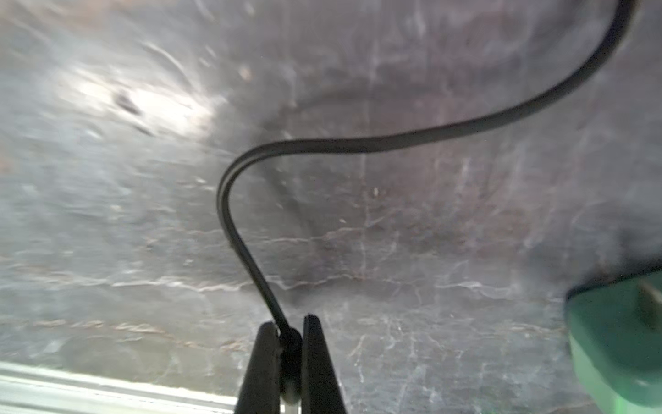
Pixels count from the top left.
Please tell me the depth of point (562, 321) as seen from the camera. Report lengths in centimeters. 13.3 cm.
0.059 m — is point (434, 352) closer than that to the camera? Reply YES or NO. NO.
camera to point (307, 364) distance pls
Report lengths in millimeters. 78 mm.
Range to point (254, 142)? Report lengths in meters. 0.078 m.
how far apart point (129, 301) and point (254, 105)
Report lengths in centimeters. 8.5 cm.
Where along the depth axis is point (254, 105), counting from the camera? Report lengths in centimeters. 7.2 cm.
